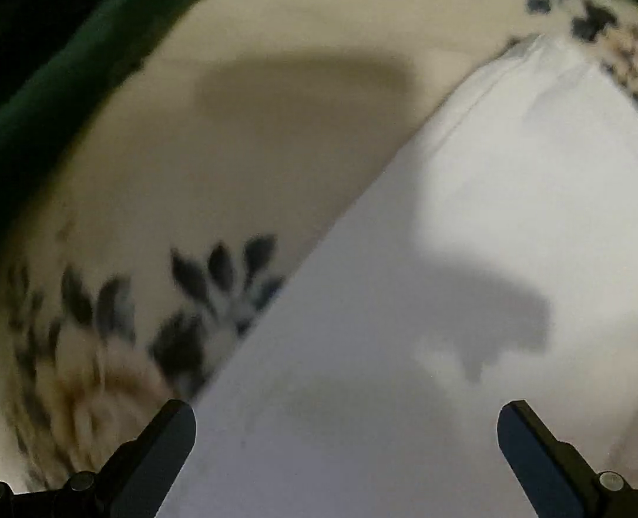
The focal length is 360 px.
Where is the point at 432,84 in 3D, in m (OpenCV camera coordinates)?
(0.046, -0.076, 0.136)

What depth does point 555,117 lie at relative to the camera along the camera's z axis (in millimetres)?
129

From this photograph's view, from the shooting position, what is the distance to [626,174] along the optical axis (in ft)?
0.417

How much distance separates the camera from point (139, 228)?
136mm

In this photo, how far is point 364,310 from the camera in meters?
0.129

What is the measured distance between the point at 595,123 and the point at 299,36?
14.6 cm

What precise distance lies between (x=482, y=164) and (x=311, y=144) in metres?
0.068

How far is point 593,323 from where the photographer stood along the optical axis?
0.125m

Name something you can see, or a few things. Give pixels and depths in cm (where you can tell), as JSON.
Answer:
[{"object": "pants", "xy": [495, 252], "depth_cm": 13.0}, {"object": "hem", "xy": [543, 47]}]

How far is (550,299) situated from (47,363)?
0.766 feet

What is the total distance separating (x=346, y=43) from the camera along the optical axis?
0.459ft

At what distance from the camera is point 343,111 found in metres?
0.136

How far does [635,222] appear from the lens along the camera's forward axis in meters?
0.126

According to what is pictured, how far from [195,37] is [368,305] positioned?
14.8cm

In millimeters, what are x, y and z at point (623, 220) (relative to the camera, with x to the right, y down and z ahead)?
(144, -23, 126)
